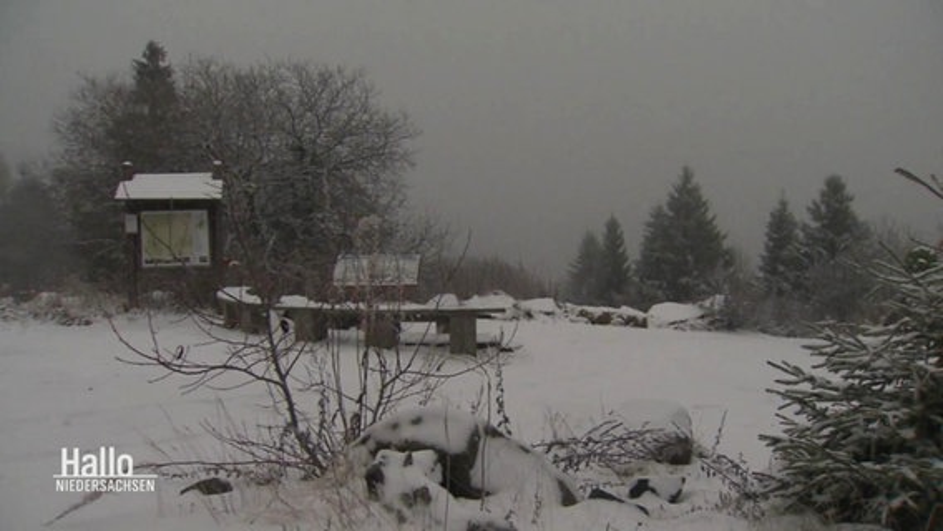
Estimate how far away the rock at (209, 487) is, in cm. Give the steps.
Endpoints: (180, 490), (233, 487)
True size ≈ 25.3 cm
Size in pixels = sqrt((233 - 180)^2 + (490 - 487)^2) = 53 px
Focal length ≈ 650 px
Depth = focal length * true size / size in pixels = 650 * 25.3 / 53 = 310.3 cm
